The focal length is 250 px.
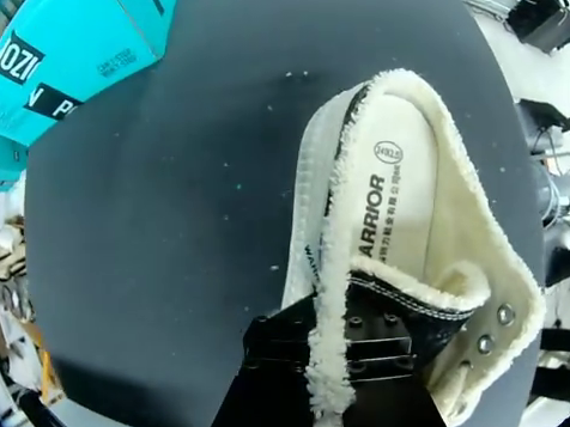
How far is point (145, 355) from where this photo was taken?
0.193 metres

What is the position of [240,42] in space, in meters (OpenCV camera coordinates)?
(-0.053, -0.172, 0.213)

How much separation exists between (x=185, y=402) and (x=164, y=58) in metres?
0.354

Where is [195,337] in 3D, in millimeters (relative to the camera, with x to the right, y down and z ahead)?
(-82, 108, 194)

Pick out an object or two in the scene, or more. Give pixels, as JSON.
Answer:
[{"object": "shoe", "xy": [398, 211]}]

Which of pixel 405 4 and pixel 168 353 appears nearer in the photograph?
pixel 168 353

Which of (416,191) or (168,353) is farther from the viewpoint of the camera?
(168,353)

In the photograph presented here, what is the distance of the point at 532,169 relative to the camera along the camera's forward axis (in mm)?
195

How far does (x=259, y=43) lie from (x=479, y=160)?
10.01 inches

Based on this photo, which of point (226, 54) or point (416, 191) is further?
point (226, 54)

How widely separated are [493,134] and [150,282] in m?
0.380

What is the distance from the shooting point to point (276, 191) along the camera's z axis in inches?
7.91

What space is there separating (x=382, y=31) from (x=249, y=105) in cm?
17.1

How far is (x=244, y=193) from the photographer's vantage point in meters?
0.202

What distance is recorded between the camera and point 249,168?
0.666ft

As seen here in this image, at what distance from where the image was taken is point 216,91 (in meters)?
0.209

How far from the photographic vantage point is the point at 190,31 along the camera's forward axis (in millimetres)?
216

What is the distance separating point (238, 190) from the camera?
202 mm
